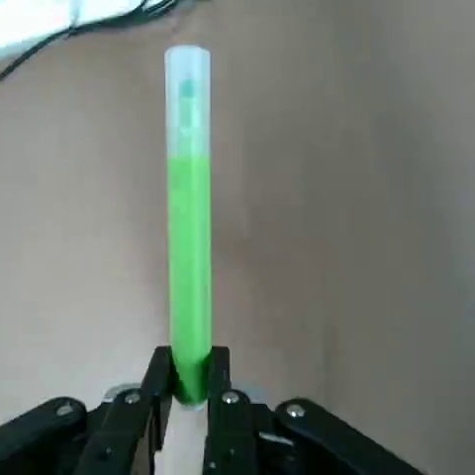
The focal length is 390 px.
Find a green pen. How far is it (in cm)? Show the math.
Position in the image: (189, 219)
Edge pixels: (187, 45), (189, 403)
Size in the image = √((189 − 187)² + (403 − 45)²) = 358 px
Physical size ≈ 12.7 cm
Distance from the camera = focal length × physical size / size in the image = 390 × 12.7 / 358 = 13.8 cm
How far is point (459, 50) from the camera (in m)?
0.37
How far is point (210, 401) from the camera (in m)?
0.11
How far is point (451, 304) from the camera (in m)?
0.36
